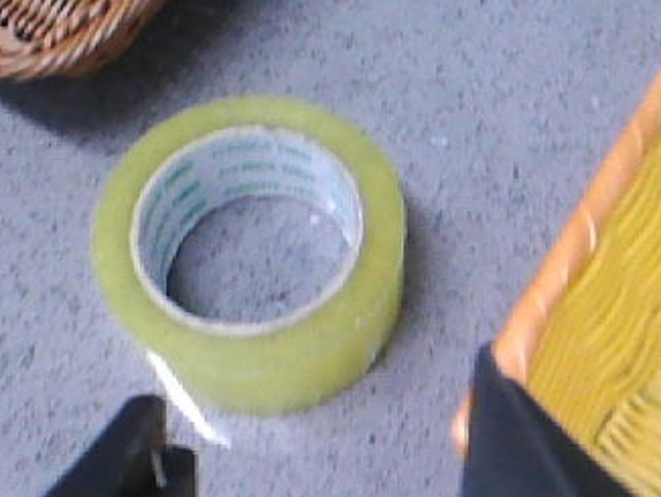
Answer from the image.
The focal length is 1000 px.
Checking: how far is point (368, 51) from point (11, 317), in mm?
Answer:
187 millimeters.
Determine whether point (260, 112) is positioned at a distance of less than 190 millimeters from the camera. Write 1 for yes and 0 for no.
Answer:
0
So how far away from us is point (374, 461) in this picture, in mm?
Answer:
357 millimeters.
Between point (55, 31) and point (499, 441), which is nearer the lens?
Answer:
Point (499, 441).
Compare point (368, 51) with point (102, 201): which one is closer to the camera?
Answer:
Point (102, 201).
So how far away from us is point (11, 317) in this picture, in mm?
Answer:
389 millimeters.
